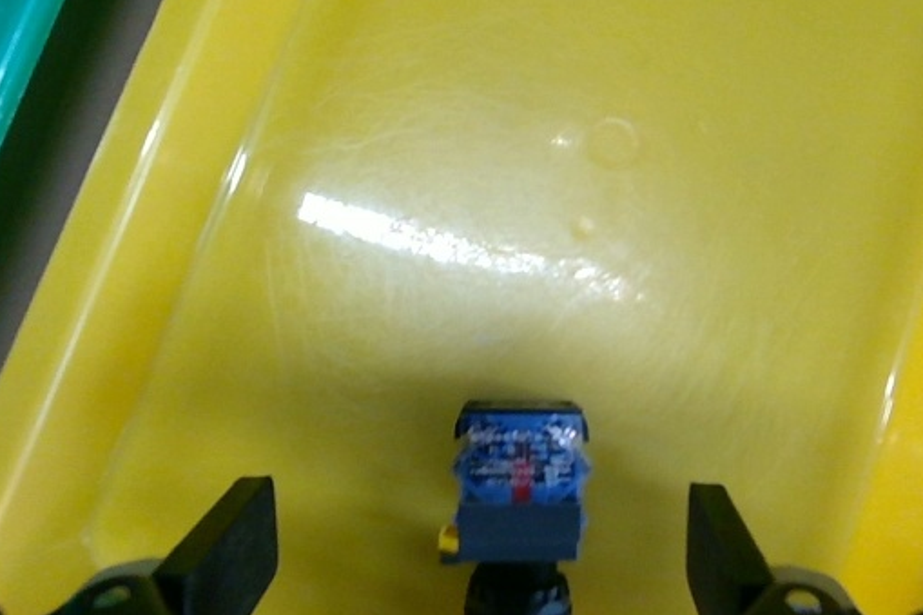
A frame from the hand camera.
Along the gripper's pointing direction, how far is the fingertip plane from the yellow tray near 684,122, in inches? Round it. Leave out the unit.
3

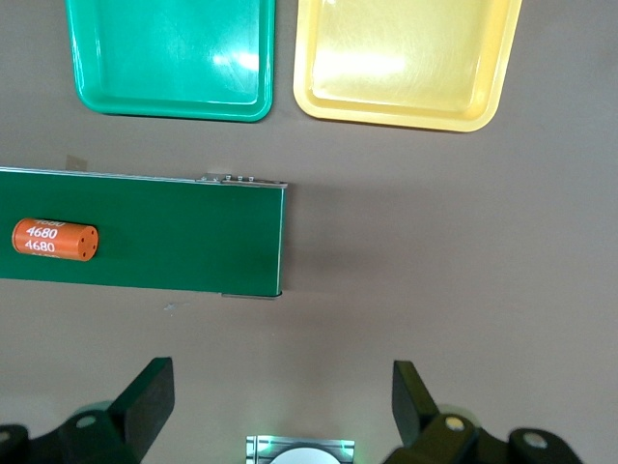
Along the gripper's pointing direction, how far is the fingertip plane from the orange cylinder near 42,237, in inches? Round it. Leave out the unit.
12

